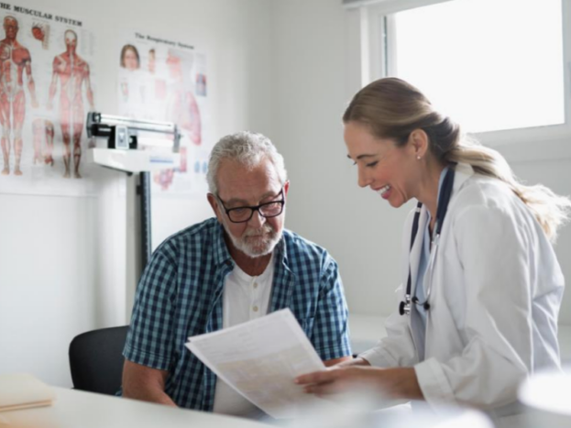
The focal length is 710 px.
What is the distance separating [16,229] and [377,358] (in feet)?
5.41

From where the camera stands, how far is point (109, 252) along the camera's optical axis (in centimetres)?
305

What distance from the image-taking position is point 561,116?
120 inches

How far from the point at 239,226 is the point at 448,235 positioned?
1.96 ft

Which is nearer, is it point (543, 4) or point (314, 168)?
point (543, 4)

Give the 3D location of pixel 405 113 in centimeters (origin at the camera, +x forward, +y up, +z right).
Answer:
(158, 23, 27)

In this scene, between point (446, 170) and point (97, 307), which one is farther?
point (97, 307)

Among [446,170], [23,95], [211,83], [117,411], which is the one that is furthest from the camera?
[211,83]

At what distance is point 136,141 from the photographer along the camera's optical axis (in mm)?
2979

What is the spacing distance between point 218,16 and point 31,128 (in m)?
1.27

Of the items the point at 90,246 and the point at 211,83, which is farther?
the point at 211,83

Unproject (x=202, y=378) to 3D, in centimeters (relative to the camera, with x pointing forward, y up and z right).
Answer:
(182, -42, -22)

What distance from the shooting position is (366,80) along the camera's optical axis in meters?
3.59

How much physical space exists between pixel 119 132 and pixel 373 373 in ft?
6.10

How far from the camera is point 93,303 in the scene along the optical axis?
9.79 ft

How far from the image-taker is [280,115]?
12.7ft

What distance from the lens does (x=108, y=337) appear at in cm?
218

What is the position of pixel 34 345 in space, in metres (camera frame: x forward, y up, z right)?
(2.77, -0.52, -0.99)

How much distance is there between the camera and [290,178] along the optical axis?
3.83 metres

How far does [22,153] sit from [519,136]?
6.86 ft

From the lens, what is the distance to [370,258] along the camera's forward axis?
354cm

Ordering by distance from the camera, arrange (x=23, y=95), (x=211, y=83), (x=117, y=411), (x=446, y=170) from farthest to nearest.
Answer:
(x=211, y=83) > (x=23, y=95) > (x=446, y=170) > (x=117, y=411)

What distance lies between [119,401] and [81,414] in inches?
4.0
